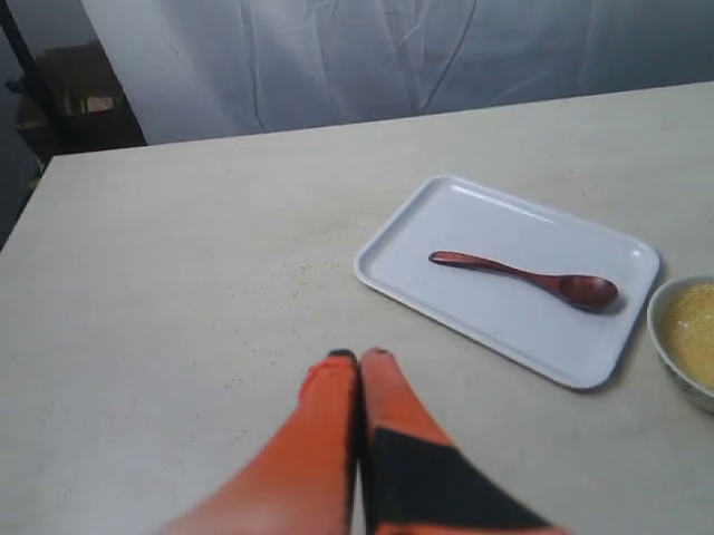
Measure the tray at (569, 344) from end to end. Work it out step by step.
Actual span ≈ 25.8 cm
Edge pixels: (397, 211), (632, 328)
Span in pixels = √((632 - 397)² + (328 - 211)²) = 263 px
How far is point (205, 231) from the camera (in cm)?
64.7
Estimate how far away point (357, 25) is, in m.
0.796
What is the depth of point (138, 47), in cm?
81.8
